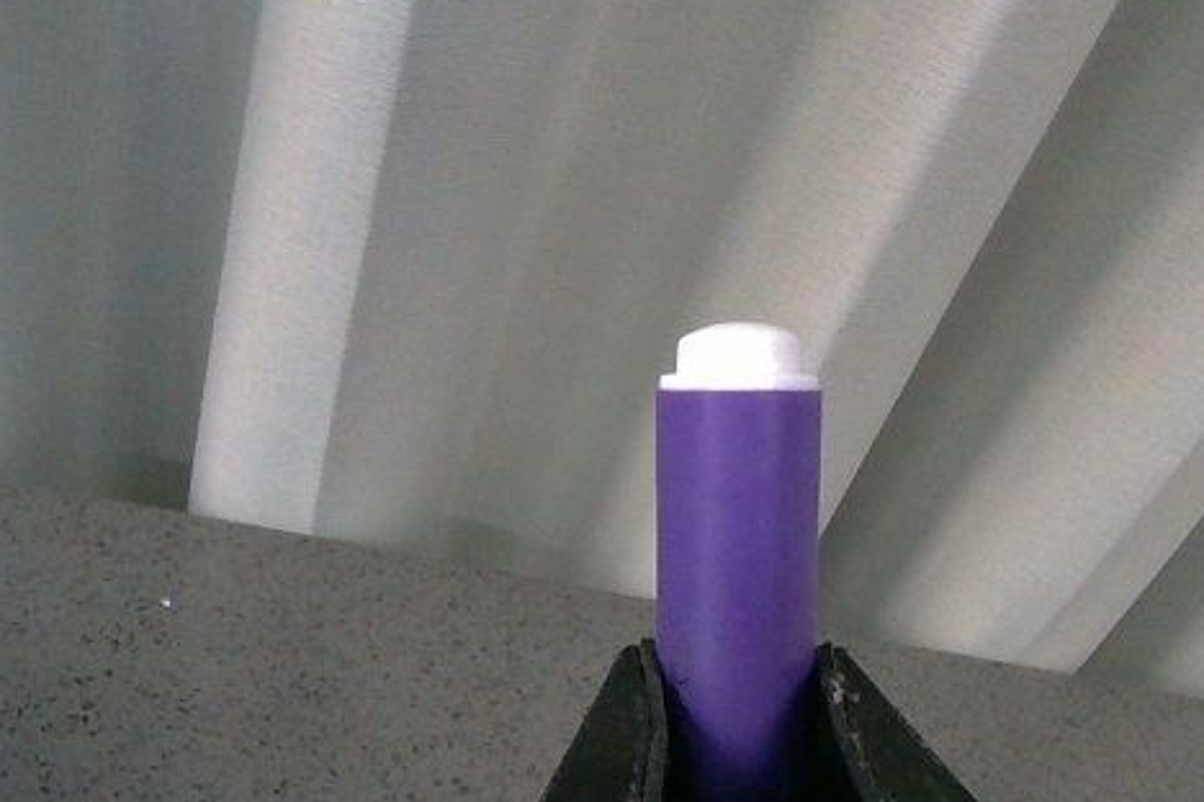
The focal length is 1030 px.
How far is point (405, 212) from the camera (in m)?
0.305
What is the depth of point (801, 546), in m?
0.088
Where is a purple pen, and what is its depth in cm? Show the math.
Location: (739, 412)
Edge pixels: (668, 699), (802, 699)
Size in pixels = 802 - 668 = 134 px
Physical size ≈ 1.2 cm
Distance from the camera = focal length * physical size / size in pixels = 1030 * 1.2 / 134 = 9.2 cm
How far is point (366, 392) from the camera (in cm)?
34.4
